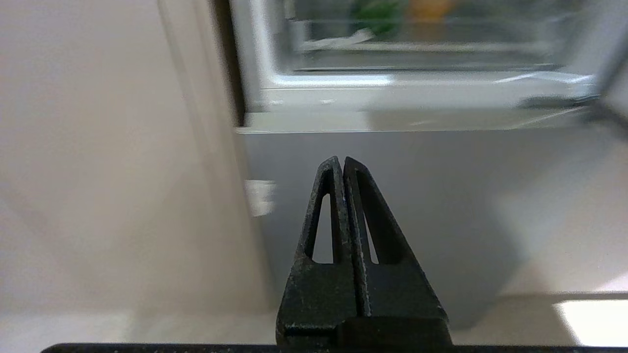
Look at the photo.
How far away does the spot at pixel (380, 162) sit from the point where this was shot (inches)? 20.0 in.
